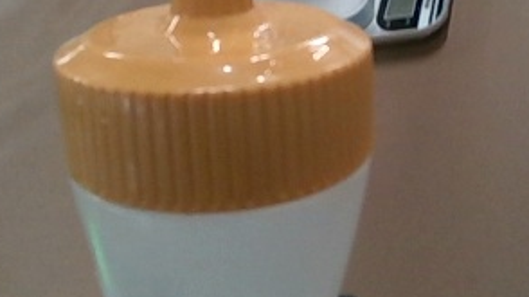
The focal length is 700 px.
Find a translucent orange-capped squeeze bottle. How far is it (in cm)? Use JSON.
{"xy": [220, 107], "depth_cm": 8.7}
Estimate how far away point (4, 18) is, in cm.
82.4
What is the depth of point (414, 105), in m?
0.454
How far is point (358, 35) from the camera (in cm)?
10.5
